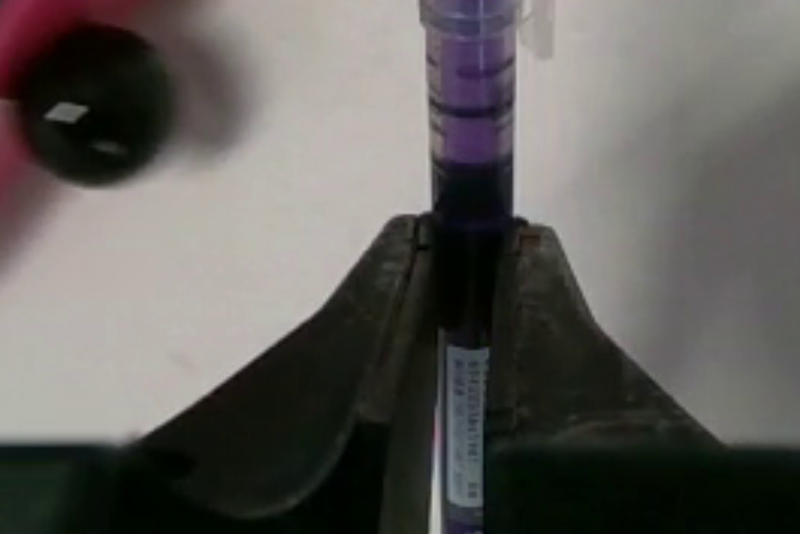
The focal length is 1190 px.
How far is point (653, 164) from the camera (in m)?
0.215
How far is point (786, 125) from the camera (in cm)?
20.5
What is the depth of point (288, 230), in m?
0.246
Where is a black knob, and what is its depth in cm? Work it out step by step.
Pixel: (95, 92)
Edge pixels: (39, 162), (152, 49)
Size in pixels = √((152 − 39)² + (162 − 49)²) = 160 px
Actual size ≈ 2.9 cm
Depth = focal length × actual size / size in pixels = 1190 × 2.9 / 160 = 21.6 cm
